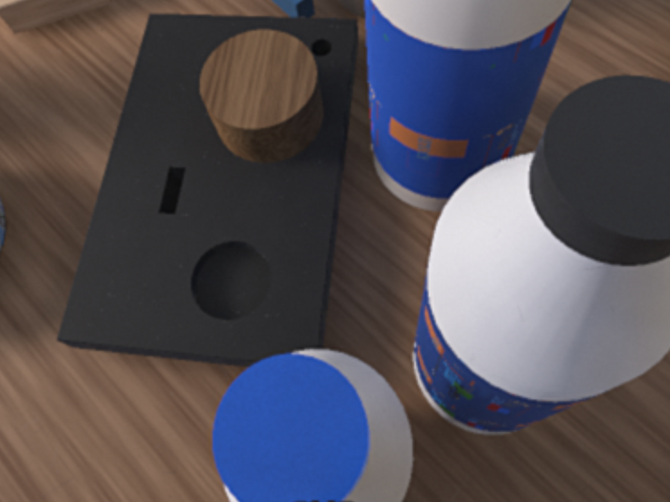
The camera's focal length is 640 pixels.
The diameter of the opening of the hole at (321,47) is 1.1 centimetres.
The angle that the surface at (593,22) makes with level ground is 0°.
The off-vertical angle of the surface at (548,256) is 24°.
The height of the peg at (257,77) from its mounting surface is 3.2 centimetres.
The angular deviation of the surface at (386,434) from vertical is 21°.
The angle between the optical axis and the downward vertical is 20°.
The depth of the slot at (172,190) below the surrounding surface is 1.4 centimetres.
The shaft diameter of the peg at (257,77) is 5.2 centimetres.
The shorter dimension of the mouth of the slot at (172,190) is 0.8 centimetres.
